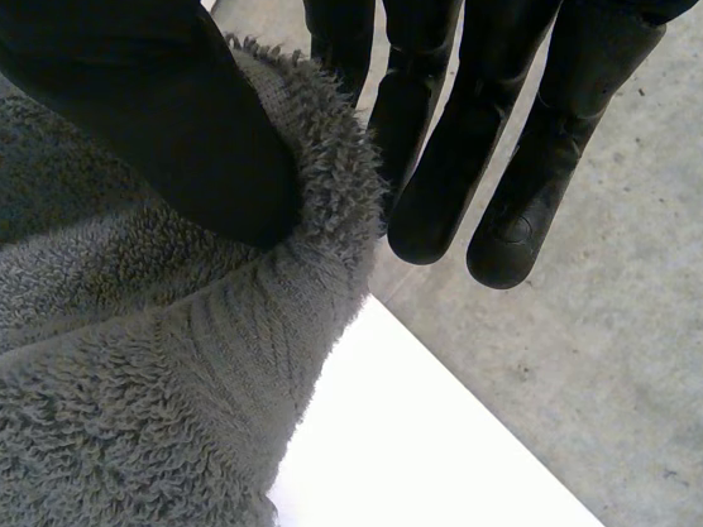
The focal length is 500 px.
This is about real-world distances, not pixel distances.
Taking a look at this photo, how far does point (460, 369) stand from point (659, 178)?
1.142 ft

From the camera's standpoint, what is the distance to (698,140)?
22.75 inches

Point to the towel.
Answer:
(114, 407)

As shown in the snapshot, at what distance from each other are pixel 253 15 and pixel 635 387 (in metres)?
0.81

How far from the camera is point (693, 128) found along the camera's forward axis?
1.904ft

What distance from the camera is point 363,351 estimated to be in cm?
59.2

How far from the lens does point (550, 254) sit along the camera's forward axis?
0.65m

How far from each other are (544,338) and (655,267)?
0.16 meters

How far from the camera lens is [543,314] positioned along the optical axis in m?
0.66

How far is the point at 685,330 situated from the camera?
0.59 m

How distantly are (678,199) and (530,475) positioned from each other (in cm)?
37.7

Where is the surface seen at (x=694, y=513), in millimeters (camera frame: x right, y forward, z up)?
(409, 584, -299)

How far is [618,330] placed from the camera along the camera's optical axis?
61.7cm

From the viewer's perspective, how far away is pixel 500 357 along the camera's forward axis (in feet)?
2.24

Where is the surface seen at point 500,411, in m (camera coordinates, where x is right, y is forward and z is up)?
(0.205, 0.682, -0.204)
